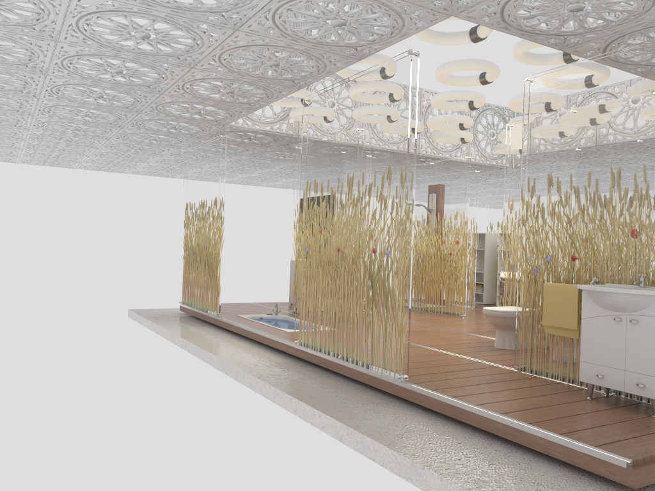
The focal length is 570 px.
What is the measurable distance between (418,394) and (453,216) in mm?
5523

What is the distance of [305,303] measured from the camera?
19.0 feet

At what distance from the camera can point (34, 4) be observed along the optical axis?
14.1ft

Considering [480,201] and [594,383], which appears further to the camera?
[480,201]

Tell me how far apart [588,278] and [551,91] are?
1608mm

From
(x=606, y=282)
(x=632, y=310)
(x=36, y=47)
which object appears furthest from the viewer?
(x=36, y=47)

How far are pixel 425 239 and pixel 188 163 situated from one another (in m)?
4.26

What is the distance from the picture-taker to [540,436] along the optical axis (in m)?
3.30

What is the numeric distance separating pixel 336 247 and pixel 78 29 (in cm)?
290

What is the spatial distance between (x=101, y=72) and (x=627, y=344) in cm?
550

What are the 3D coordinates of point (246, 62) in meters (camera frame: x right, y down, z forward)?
(-0.78, -1.77, 5.47)

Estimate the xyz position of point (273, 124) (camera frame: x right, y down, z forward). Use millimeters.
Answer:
(-842, -1889, 8839)

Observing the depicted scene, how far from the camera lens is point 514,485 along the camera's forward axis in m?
2.92

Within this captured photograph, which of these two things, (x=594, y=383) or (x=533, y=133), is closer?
(x=594, y=383)

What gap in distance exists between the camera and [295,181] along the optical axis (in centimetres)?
884

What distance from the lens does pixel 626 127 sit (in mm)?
4207

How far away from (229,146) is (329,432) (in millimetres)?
7130

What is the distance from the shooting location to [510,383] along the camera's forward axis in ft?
14.8

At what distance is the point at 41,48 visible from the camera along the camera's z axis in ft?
17.4

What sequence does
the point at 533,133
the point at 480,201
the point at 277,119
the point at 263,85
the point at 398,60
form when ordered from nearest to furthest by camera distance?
the point at 398,60 < the point at 533,133 < the point at 263,85 < the point at 277,119 < the point at 480,201

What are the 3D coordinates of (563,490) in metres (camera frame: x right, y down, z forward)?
(1.20, 1.24, 2.88)

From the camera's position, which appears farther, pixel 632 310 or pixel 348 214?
pixel 348 214

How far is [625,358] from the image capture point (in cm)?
383
